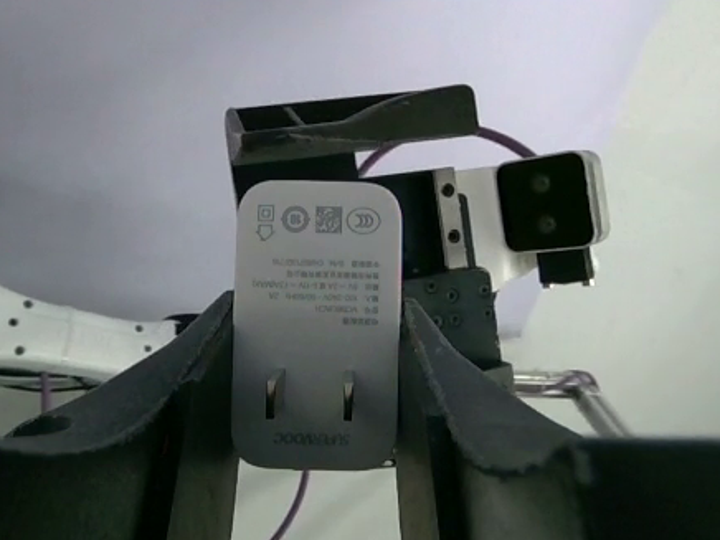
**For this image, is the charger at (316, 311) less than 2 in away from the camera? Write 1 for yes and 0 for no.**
0

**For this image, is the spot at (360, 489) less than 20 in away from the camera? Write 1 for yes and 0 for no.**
0

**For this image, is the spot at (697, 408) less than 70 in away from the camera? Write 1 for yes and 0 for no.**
1

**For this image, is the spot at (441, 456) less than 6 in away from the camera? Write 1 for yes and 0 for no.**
1

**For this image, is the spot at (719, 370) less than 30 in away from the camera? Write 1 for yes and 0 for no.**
0

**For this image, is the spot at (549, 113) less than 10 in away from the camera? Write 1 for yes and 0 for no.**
0

